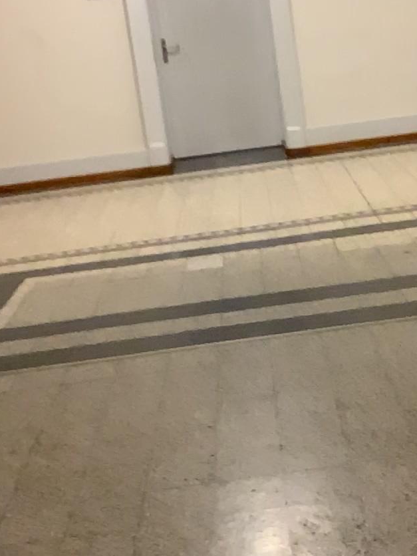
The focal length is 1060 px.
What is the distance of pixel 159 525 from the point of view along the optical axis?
2.89 m

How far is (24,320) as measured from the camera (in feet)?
16.0

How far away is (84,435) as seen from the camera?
3550mm

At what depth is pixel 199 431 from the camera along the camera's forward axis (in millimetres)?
3457

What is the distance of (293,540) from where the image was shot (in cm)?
271

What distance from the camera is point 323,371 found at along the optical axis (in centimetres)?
379
